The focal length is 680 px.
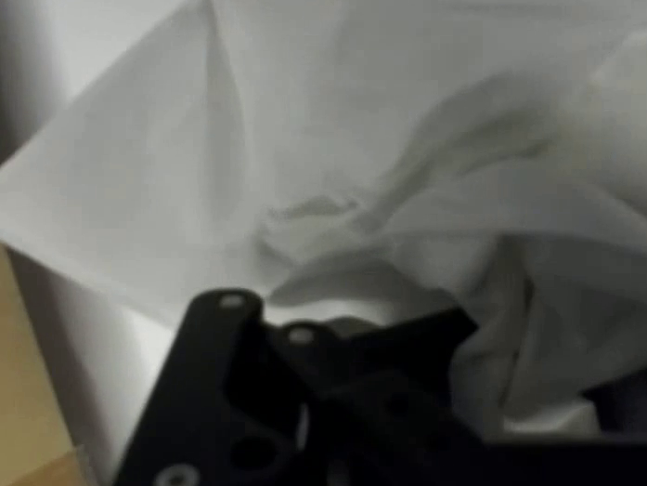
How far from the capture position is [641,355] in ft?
0.386

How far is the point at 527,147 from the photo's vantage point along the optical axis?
139 millimetres

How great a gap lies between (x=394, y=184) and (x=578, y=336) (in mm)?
48

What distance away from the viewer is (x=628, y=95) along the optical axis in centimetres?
13.2

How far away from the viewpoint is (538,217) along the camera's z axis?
0.128 metres

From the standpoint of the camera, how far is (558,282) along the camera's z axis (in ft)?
0.421

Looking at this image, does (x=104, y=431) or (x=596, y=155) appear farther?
(x=104, y=431)

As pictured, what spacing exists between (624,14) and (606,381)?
71mm

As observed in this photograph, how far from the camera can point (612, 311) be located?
0.408 ft

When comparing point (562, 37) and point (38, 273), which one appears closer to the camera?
point (562, 37)

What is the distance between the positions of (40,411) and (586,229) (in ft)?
0.506

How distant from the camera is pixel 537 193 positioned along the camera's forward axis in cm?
12.9

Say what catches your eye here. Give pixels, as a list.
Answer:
- crumpled napkin (364, 105)

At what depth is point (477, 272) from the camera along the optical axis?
5.22 inches

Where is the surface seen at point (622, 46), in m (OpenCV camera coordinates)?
(0.060, -0.039, 0.131)

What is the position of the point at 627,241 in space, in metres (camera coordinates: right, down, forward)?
(0.056, 0.000, 0.122)

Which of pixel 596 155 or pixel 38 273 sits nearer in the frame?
pixel 596 155

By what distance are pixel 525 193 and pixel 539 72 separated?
0.083ft
